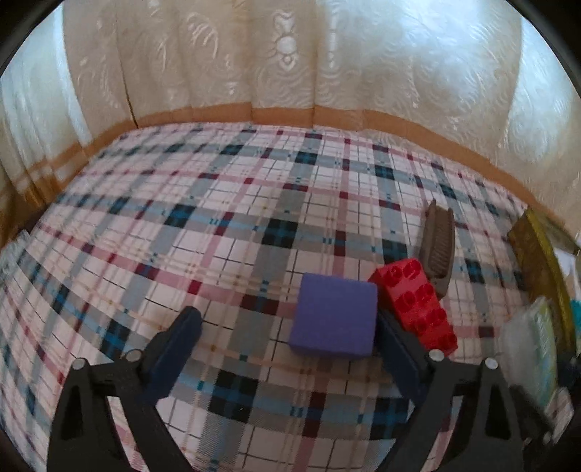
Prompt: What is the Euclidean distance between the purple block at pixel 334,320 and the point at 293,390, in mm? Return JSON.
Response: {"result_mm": 42}

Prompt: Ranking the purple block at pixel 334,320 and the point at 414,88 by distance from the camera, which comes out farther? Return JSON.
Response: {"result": "point at 414,88"}

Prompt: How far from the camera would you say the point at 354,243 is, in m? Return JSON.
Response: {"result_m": 0.149}

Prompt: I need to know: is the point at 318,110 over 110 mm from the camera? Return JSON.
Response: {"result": true}

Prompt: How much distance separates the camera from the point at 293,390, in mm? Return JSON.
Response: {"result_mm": 94}

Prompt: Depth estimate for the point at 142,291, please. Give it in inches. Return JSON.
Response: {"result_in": 4.8}

